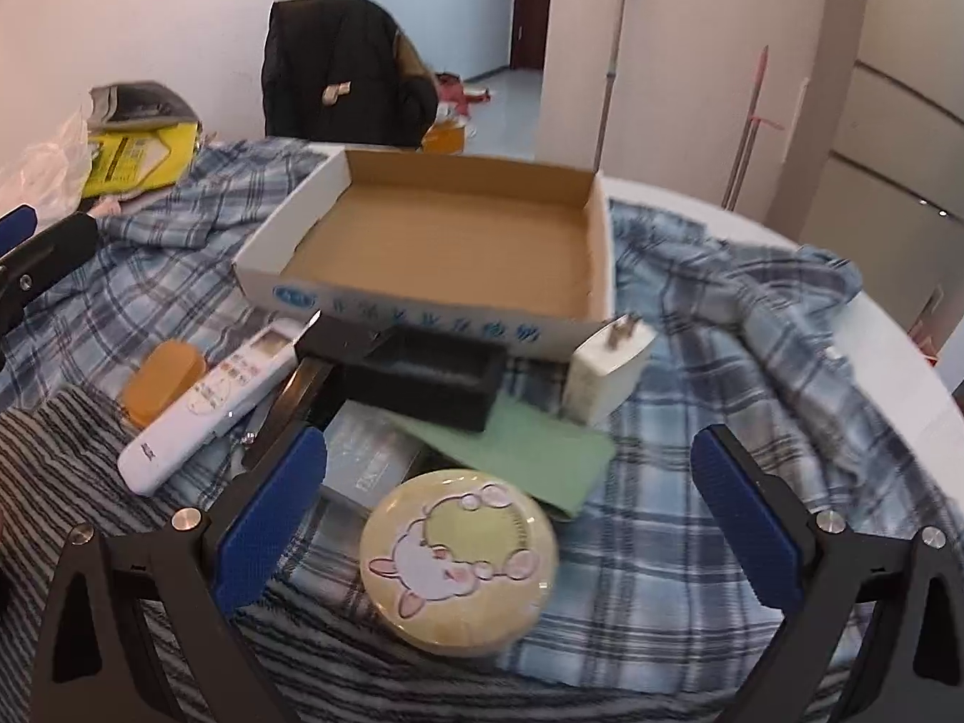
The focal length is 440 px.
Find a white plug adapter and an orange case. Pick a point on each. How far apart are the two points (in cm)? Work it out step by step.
White plug adapter: at (611, 370), depth ≈ 19.8 cm
Orange case: at (162, 373), depth ≈ 20.4 cm
Difference in the image plane ≈ 25.6 cm
Depth difference = 20.4 - 19.8 = 0.6 cm
Straight-line distance = √(difference in the image plane² + depth difference²) = √(25.6² + 0.6²) = 25.6 cm
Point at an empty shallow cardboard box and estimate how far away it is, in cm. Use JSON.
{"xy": [450, 252], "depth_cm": 33.1}
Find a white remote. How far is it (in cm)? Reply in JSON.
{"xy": [211, 402], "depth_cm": 19.3}
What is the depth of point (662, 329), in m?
0.287
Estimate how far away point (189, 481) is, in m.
0.171
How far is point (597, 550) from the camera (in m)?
0.172
